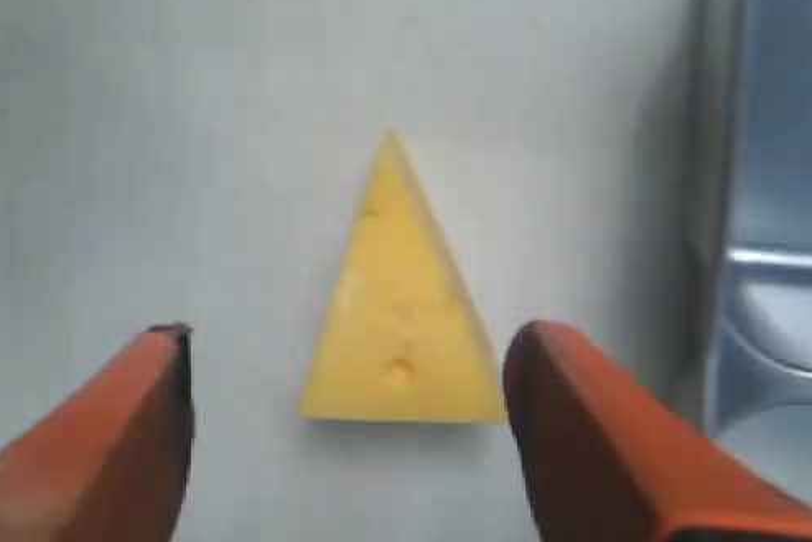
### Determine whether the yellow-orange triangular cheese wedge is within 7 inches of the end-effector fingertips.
Yes.

